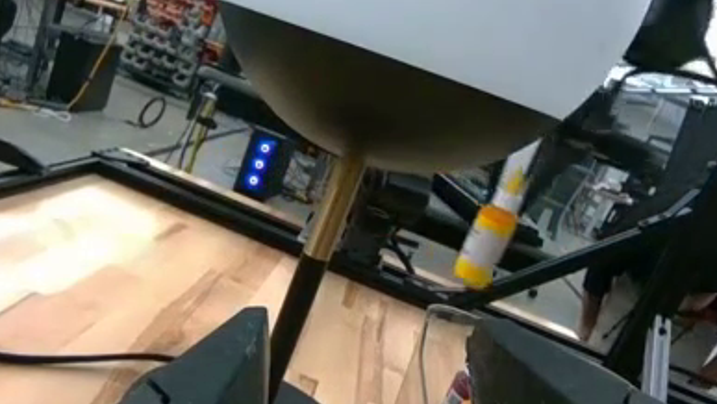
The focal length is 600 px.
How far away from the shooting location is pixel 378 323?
0.683 m

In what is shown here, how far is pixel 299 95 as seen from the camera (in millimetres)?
280

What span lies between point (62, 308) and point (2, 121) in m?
3.109

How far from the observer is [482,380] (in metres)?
0.099

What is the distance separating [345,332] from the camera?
629mm

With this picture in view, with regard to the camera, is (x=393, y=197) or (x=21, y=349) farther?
(x=393, y=197)

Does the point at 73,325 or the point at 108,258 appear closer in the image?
the point at 73,325

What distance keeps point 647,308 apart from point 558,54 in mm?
578

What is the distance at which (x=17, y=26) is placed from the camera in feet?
12.417

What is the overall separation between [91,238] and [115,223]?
62 mm

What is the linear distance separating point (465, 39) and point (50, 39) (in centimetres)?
422.0

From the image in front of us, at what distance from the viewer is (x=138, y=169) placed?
89.0 cm

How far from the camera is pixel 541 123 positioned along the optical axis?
0.267m

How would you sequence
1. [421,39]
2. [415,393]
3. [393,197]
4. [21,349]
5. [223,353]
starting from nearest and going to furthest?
[223,353], [421,39], [21,349], [415,393], [393,197]

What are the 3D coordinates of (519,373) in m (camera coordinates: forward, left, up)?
(0.086, -0.023, -0.024)

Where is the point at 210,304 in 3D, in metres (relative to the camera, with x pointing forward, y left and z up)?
(0.579, 0.147, -0.101)

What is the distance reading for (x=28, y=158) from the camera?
702 millimetres

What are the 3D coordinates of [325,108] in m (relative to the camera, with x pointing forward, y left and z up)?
(0.276, 0.016, 0.042)

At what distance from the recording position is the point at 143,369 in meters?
0.438

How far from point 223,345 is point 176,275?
557 millimetres

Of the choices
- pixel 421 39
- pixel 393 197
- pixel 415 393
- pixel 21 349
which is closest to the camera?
pixel 421 39

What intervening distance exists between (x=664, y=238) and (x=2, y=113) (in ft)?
11.138

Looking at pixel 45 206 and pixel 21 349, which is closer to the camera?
pixel 21 349
